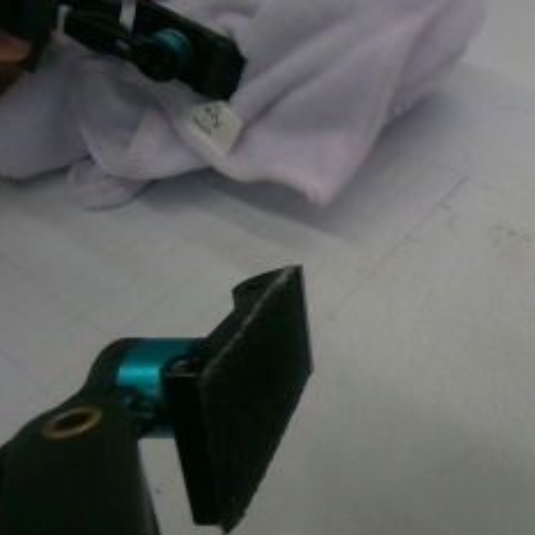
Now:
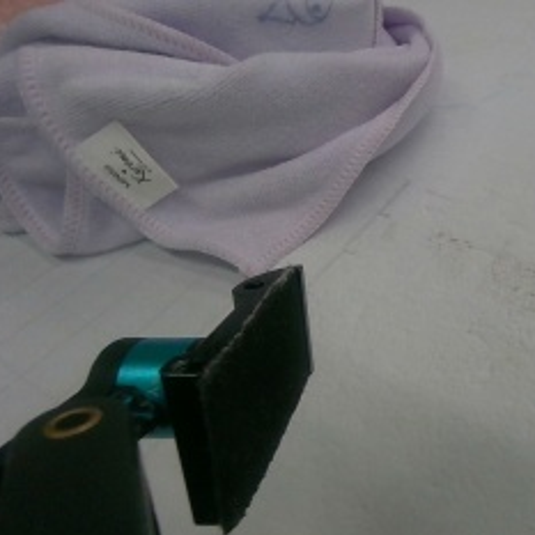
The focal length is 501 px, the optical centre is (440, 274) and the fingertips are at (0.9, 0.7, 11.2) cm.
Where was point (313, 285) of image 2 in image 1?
[379, 270]
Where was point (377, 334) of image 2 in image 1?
[442, 316]
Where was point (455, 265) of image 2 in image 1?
[515, 256]
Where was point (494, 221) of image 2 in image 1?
out of view
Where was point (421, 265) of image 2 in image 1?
[482, 254]
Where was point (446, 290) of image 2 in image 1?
[507, 279]
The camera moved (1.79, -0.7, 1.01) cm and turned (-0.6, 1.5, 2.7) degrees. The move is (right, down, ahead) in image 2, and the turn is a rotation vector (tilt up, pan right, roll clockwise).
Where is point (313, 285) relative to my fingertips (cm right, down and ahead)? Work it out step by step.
In image 1: (379, 270)
Lens distortion: small
Corrected for the turn = (379, 270) rotated by (0.6, -1.5, -2.7) degrees = (365, 268)
Parallax in x = 365 - 313 = 52 px
Pixels from centre = 365 - 440 = -75 px
Depth = (focal length · move right - pixels from centre · move ahead) / parallax = (501 · 1.79 - (-75) · 1.01) / 52 = (896.79 - (-75.75)) / 52 = 972.54 / 52 = 18.7 cm
Right of the camera = (x - centre x) · depth / focal length = (313 - 440) · 18.7 / 501 = -4.7 cm
Down from the camera = (y - centre y) · depth / focal length = (285 - 274) · 18.7 / 501 = 0.4 cm
From the fingertips = (right, down, depth) - fingertips = (-4.7, 0.4, 18.7) - (0.9, 0.7, 11.2) = (-5.6, -0.3, 7.5) cm
Between the fingers? no
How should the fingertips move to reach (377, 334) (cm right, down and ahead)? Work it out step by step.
In image 1: (442, 316)
Lens distortion: small
Corrected for the turn = (442, 316) rotated by (0.6, -1.5, -2.7) degrees = (431, 311)
Parallax in x = 431 - 377 = 54 px
Pixels from centre = 431 - 440 = -9 px
Depth = (focal length · move right - pixels from centre · move ahead) / parallax = (501 · 1.79 - (-9) · 1.01) / 54 = (896.79 - (-9.09)) / 54 = 905.88 / 54 = 16.8 cm
Right of the camera = (x - centre x) · depth / focal length = (377 - 440) · 16.8 / 501 = -2.1 cm
Down from the camera = (y - centre y) · depth / focal length = (334 - 274) · 16.8 / 501 = 2.0 cm
From the fingertips = (right, down, depth) - fingertips = (-2.1, 2.0, 16.8) - (0.9, 0.7, 11.2) = (-3.0, 1.3, 5.6) cm
Between the fingers? no
